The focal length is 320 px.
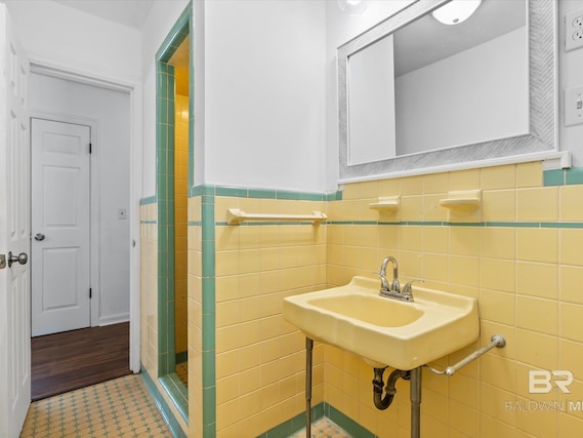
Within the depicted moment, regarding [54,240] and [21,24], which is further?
[54,240]

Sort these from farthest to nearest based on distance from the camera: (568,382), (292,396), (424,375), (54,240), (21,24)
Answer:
(54,240) > (21,24) > (292,396) > (424,375) > (568,382)

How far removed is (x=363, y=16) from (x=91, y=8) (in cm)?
180

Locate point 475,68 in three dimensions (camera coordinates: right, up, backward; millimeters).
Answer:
(689, 562, -1157)

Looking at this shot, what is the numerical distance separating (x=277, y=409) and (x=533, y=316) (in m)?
1.20

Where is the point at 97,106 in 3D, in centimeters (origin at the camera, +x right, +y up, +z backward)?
(-196, 115, -330)

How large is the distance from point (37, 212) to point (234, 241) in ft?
8.74

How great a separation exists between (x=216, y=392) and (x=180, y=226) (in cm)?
134

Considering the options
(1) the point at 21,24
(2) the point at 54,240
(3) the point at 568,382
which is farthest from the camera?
(2) the point at 54,240

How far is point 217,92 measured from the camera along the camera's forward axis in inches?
55.0

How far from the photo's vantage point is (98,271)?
331cm

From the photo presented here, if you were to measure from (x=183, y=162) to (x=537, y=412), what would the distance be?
7.79 ft

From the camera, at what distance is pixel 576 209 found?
88 cm

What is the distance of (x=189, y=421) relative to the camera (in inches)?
59.4

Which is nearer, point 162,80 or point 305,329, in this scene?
point 305,329

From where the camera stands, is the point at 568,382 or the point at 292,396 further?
the point at 292,396

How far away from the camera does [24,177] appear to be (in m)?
1.77

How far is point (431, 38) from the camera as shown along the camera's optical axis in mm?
1277

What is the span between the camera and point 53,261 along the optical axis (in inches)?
123

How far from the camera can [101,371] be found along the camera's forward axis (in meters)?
2.32

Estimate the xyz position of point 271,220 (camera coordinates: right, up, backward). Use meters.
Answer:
(-0.09, 0.00, -1.50)

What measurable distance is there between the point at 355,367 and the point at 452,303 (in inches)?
26.3

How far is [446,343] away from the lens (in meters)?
0.97
